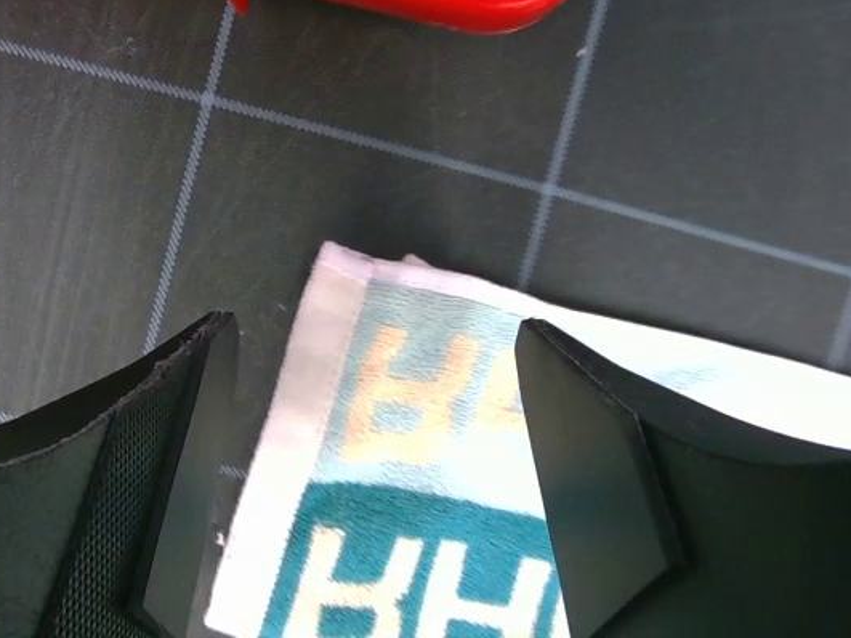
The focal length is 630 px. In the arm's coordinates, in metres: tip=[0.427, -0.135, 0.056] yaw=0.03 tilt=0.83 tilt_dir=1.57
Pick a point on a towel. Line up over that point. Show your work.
Towel: pixel (387, 518)
Where the gripper would land: (374, 317)
Gap right in the image ≈ 0.004 m
Gap up in the image ≈ -0.059 m
Image right, in the arm's axes = (cos(yaw), sin(yaw)) = (cos(0.03), sin(0.03)) = (1.000, 0.030)
Image up, in the arm's axes = (-sin(yaw), cos(yaw)) = (-0.030, 1.000)
Move = gap right × image right + gap up × image up = 0.004 × (1.000, 0.030) + (-0.059) × (-0.030, 1.000) = (0.006, -0.059) m
Target = tip + move = (0.427, -0.135) + (0.006, -0.059) = (0.433, -0.194) m
Length of the move = √(0.006² + (-0.059)²) = 0.059 m
Already lined up (within 0.02 m)? 0.059 ≥ 0.02, so no
